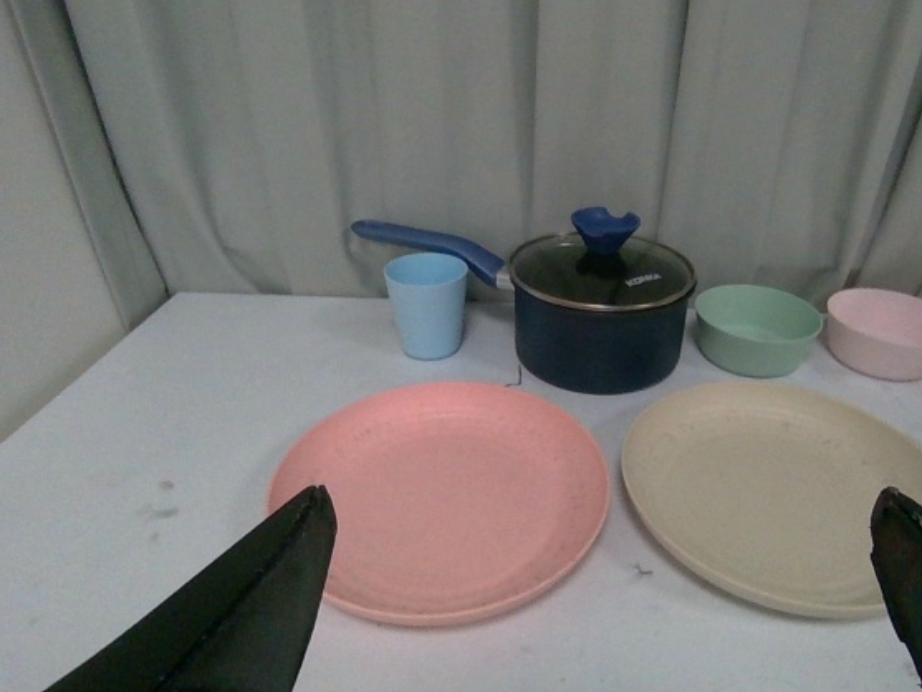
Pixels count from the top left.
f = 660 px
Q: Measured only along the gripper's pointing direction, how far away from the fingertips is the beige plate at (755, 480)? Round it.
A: About 29 cm
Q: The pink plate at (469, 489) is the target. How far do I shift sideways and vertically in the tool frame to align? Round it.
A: 5 cm left, 25 cm down
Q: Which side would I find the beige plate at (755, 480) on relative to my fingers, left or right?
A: Right
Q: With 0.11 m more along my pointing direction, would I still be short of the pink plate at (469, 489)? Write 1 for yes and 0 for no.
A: 1
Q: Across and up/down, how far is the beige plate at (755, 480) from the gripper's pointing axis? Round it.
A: 16 cm right, 25 cm down
